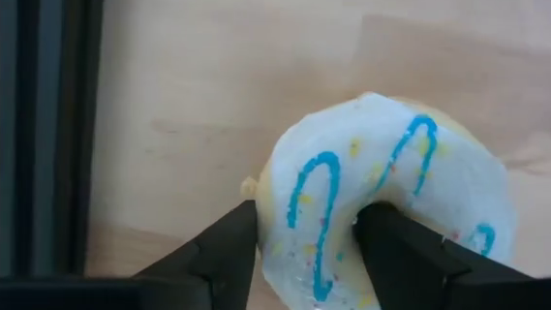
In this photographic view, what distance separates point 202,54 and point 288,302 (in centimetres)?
8.6

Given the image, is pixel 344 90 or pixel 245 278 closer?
pixel 245 278

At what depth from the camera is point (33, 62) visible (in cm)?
9.8

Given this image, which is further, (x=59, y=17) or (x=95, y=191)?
(x=95, y=191)

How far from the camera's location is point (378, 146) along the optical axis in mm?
84

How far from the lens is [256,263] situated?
0.404ft

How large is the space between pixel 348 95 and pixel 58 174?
10.2 cm

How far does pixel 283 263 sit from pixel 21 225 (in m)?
0.091

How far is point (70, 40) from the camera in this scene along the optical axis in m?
0.098

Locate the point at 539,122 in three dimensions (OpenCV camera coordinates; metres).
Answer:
(0.094, -0.012, 0.108)

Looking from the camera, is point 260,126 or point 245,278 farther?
point 260,126

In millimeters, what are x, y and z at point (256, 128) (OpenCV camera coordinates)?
(-7, -10, 113)

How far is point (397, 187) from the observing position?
0.284ft

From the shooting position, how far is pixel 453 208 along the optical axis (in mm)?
86

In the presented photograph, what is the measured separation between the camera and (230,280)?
0.232 feet

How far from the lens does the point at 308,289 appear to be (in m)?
0.094
